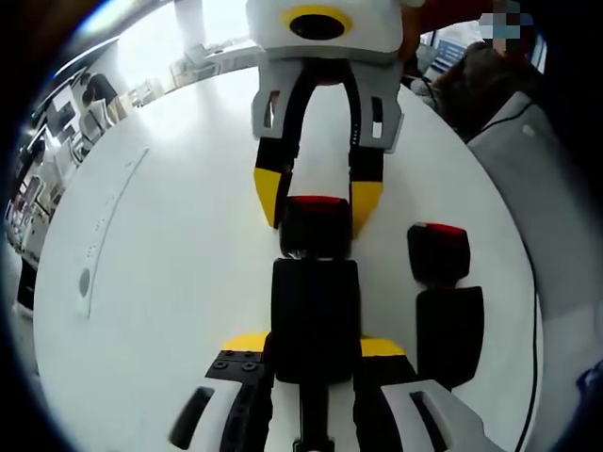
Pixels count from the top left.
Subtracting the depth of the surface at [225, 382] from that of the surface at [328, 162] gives 14.1 cm.
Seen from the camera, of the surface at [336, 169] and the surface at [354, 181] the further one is the surface at [336, 169].
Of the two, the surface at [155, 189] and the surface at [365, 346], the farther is the surface at [155, 189].
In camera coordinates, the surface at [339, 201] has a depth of 14.0 cm.
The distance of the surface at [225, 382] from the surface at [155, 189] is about 23.3 cm.
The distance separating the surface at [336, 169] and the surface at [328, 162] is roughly 1.3 cm.
